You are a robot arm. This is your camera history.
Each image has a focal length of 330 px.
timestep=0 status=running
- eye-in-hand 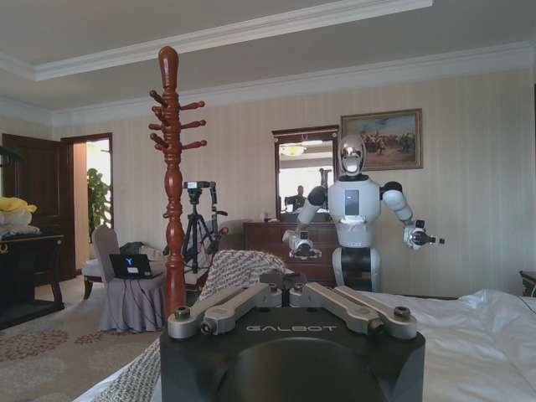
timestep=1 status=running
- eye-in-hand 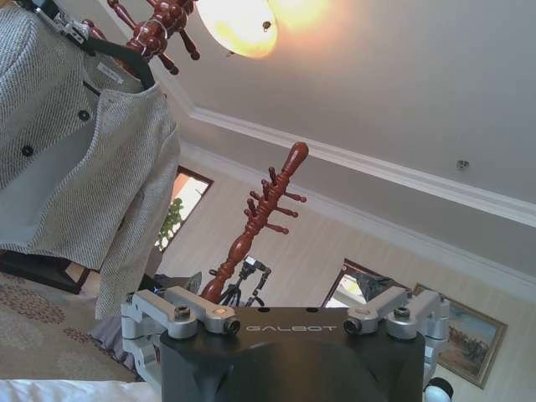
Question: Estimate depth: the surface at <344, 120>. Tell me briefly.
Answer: It's 2.74 m away.

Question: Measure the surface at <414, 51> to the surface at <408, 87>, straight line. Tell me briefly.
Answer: About 0.28 m apart.

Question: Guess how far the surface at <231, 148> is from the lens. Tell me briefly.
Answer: I'd say 4.55 m.

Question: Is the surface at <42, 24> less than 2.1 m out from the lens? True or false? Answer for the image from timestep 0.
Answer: false

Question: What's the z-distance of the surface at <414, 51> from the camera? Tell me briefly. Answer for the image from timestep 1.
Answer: The depth is 1.83 m.

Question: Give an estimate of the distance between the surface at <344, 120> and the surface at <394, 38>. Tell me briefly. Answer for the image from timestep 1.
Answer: About 0.95 m.

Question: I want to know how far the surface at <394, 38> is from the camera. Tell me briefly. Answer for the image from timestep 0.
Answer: Estimated at 2.87 m.

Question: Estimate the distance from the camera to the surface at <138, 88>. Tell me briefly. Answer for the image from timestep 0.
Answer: Close to 3.92 m.

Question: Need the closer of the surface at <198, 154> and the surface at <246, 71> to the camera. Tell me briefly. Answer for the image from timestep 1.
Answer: The surface at <246, 71>, by the look of it.

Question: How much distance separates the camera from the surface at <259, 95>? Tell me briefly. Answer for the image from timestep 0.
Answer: I'd say 3.84 m.

